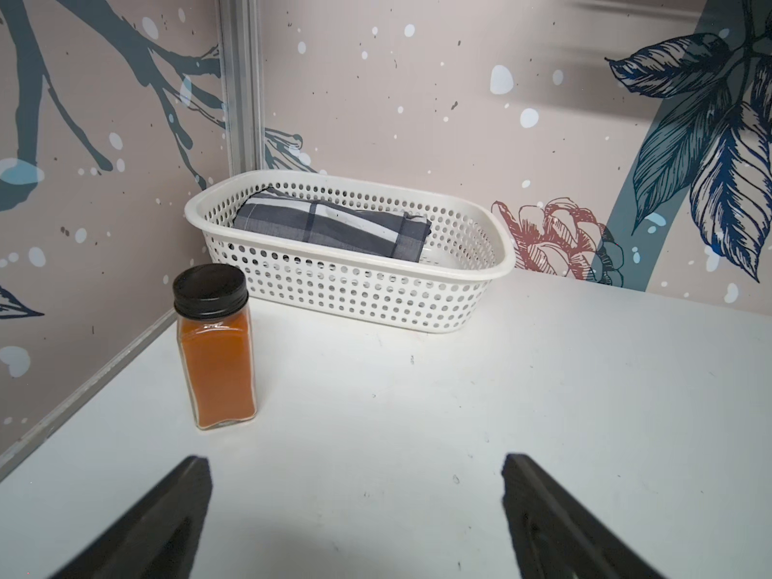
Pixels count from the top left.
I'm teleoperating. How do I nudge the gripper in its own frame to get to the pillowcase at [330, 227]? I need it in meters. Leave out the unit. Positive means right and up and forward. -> (-0.035, -0.038, 0.333)
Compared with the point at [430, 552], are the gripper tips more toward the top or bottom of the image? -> Top.
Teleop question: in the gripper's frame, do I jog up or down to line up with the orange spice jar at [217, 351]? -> down
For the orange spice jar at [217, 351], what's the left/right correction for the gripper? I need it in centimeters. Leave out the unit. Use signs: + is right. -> -8.9
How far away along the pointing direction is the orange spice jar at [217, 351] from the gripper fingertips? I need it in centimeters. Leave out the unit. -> 10.1
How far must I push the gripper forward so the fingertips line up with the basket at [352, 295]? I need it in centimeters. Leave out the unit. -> 22.9
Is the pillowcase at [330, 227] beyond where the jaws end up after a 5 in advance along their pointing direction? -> Yes.
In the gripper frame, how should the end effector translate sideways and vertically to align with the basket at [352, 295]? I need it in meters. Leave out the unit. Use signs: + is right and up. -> (-0.007, -0.072)
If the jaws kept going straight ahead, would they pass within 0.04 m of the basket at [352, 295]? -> No.
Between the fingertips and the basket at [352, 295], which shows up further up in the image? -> The basket at [352, 295].
